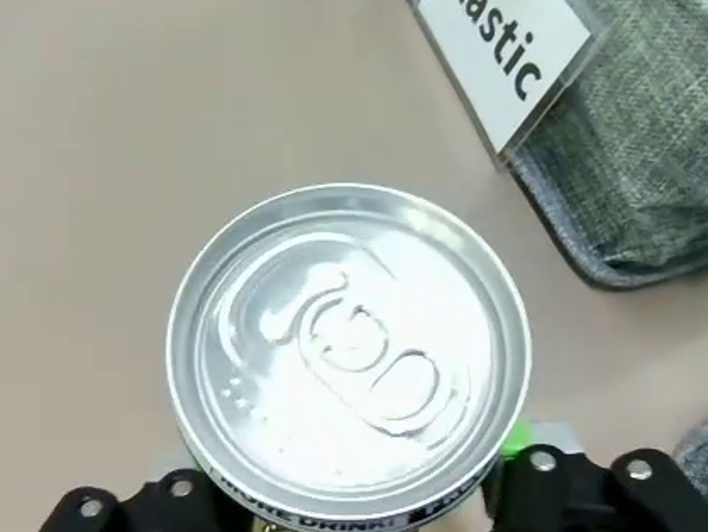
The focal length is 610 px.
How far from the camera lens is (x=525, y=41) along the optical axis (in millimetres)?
245

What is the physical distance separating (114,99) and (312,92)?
0.098 meters

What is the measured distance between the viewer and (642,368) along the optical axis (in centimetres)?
22.7

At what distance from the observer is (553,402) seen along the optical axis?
0.218 metres

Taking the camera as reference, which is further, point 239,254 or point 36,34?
point 36,34

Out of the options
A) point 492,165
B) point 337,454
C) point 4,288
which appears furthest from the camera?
point 492,165

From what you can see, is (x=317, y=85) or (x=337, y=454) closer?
(x=337, y=454)

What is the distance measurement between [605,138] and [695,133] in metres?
0.046

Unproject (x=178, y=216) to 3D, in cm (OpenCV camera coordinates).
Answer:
(-7.2, -2.0, 24.6)

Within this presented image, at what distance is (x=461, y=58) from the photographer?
0.289 metres

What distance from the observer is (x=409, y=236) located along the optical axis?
100 millimetres

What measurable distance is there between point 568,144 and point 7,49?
297 millimetres

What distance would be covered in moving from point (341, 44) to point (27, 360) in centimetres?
21.3

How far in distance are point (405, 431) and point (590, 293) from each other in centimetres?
17.9

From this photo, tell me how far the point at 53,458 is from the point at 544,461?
17.0 centimetres

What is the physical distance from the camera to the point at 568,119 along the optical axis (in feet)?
0.805

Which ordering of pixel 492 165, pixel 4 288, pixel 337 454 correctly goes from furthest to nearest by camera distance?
1. pixel 492 165
2. pixel 4 288
3. pixel 337 454

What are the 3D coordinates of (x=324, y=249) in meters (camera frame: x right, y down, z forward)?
(-0.005, -0.003, 0.098)

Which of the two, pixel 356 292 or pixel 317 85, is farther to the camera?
pixel 317 85

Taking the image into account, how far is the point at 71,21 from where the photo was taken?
0.997ft

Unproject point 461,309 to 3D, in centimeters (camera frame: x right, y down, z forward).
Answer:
(1.7, 0.7, 9.6)

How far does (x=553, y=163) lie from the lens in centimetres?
26.1

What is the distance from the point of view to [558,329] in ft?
0.765
